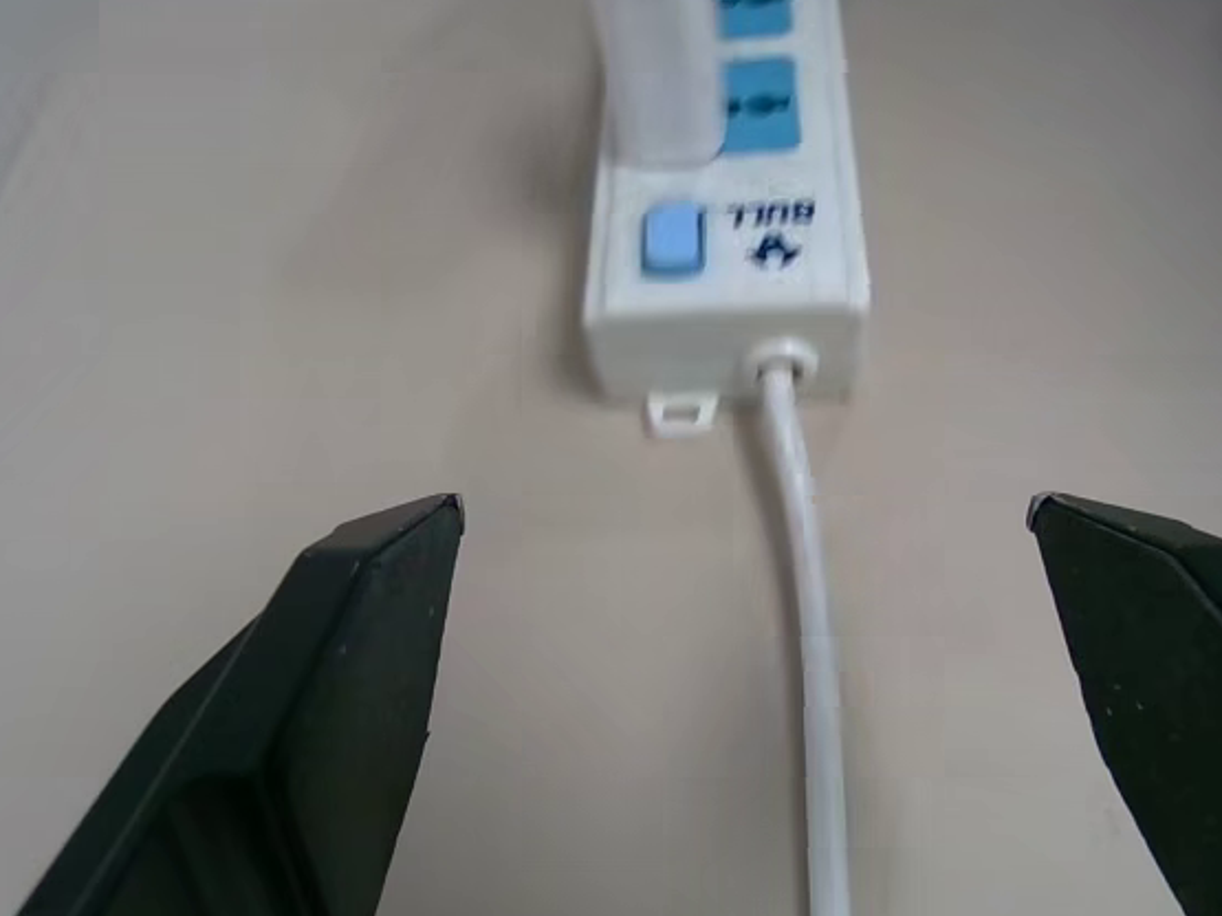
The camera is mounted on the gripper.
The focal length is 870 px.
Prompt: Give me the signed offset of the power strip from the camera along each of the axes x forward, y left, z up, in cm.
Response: (17.6, -1.2, 4.1)

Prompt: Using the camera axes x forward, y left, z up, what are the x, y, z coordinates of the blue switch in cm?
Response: (17.8, -0.2, 4.8)

